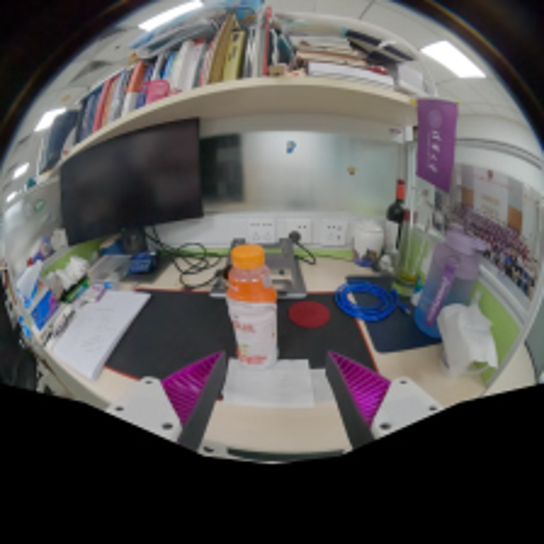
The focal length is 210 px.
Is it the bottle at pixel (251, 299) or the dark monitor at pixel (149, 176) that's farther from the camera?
the dark monitor

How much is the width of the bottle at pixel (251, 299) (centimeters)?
5.8 cm

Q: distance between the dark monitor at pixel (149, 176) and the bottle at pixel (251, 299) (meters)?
0.532 m

